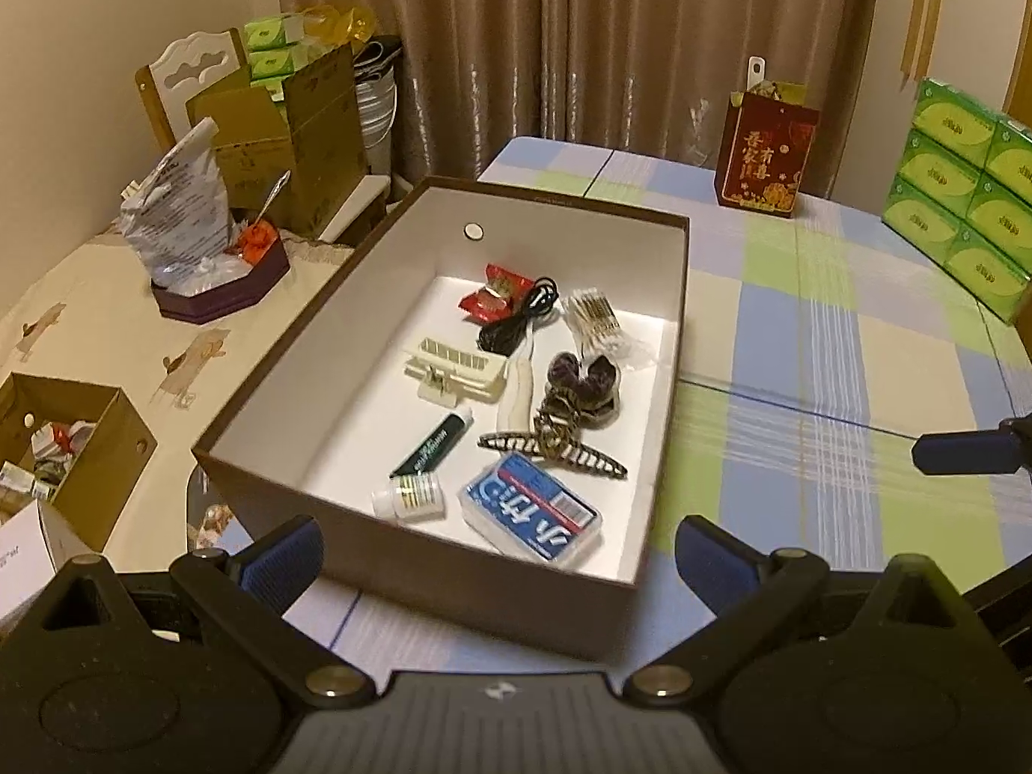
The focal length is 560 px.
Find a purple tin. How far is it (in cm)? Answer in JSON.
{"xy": [224, 293], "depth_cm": 101.4}
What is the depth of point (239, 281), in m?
1.02
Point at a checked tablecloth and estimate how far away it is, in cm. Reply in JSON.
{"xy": [810, 373], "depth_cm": 50.3}
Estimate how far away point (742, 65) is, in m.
1.35
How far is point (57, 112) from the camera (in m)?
1.13
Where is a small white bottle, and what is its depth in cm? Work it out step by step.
Pixel: (414, 496)
Endpoints: (371, 504), (443, 496)
Span in pixels = √((443 - 371)² + (504 - 496)²) = 72 px
True span ≈ 5.3 cm
Distance = focal length · true span / span in pixels = 560 · 5.3 / 72 = 41.2 cm
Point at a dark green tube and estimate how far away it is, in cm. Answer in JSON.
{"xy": [433, 444], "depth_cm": 43.7}
